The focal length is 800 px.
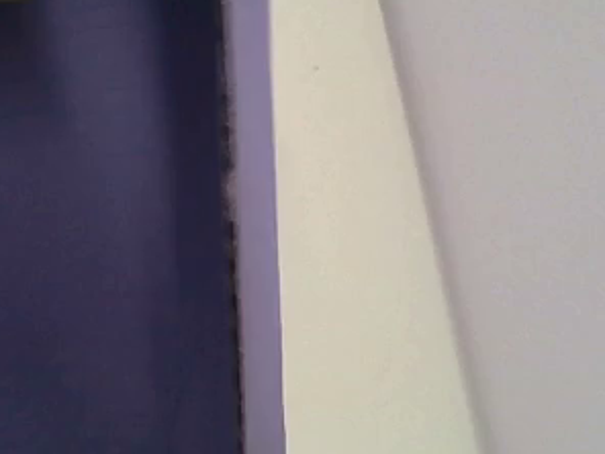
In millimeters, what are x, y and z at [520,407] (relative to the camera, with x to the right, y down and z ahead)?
(144, 121, 561)

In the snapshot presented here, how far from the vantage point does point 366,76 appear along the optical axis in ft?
1.482

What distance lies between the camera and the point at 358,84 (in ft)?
1.447

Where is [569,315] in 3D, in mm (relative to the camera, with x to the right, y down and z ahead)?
(163, 55, 520)

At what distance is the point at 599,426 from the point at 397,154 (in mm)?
226

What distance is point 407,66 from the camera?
0.500 metres

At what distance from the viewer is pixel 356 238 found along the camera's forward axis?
41.9 cm

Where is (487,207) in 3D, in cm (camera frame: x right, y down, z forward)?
(11.3, -1.3, 51.4)

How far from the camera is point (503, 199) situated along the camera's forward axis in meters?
0.508

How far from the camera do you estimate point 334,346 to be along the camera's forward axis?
38.4 centimetres

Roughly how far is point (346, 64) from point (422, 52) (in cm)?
8.2

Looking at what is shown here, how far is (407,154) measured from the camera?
0.500 meters

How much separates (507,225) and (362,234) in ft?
0.419

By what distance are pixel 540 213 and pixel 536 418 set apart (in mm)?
149

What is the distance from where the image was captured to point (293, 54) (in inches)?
14.72

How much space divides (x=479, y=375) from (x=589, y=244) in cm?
12.3

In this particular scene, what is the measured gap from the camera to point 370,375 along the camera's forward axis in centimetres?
41.8
